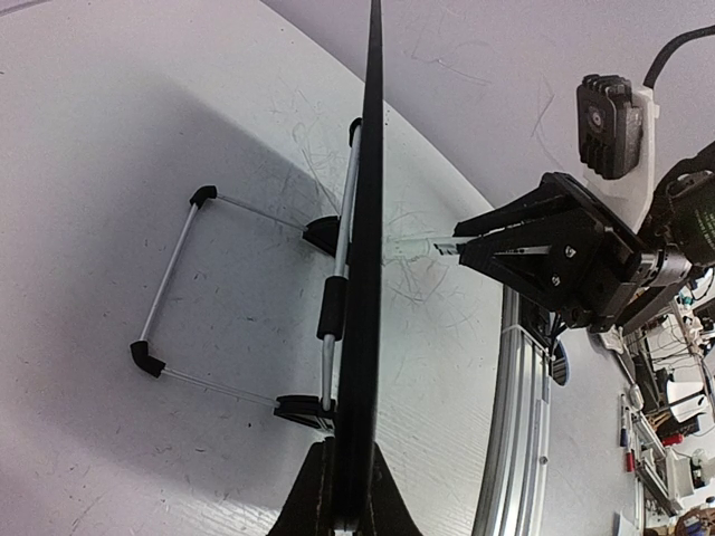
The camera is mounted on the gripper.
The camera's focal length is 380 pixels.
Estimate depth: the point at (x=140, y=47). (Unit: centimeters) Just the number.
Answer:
33.2
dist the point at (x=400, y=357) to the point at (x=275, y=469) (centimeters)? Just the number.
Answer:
15.9
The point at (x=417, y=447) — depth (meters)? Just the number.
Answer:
0.300
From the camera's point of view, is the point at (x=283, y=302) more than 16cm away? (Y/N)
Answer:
Y.
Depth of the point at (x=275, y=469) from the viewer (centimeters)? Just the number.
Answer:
22.3
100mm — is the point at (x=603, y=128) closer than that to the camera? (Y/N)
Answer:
N.
